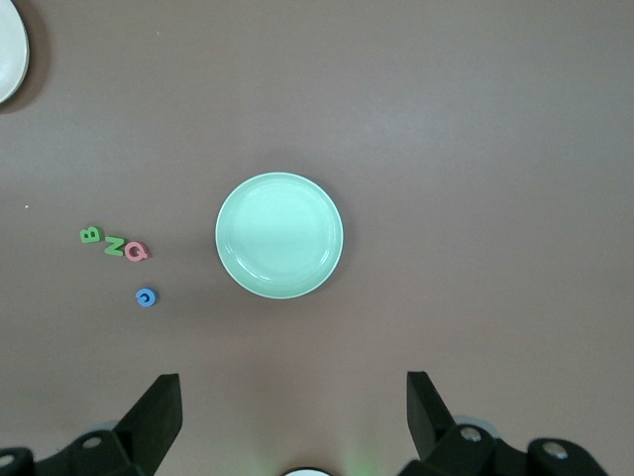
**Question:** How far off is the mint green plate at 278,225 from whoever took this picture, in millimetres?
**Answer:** Roughly 613 millimetres

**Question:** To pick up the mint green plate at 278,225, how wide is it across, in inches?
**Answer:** Roughly 7.8 inches

